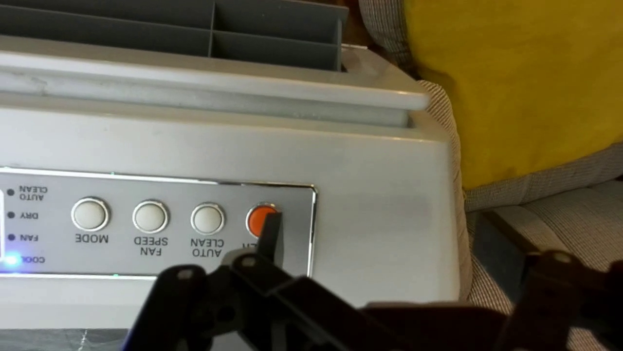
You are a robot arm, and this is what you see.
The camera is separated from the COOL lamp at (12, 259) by 16.0 cm.
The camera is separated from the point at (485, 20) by 42.8 cm.
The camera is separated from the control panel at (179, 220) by 17.0 cm.
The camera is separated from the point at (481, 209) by 66.0 cm.
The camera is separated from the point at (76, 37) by 21.3 cm.
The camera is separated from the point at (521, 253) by 12.6 cm.
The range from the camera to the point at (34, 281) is 16.3 cm.
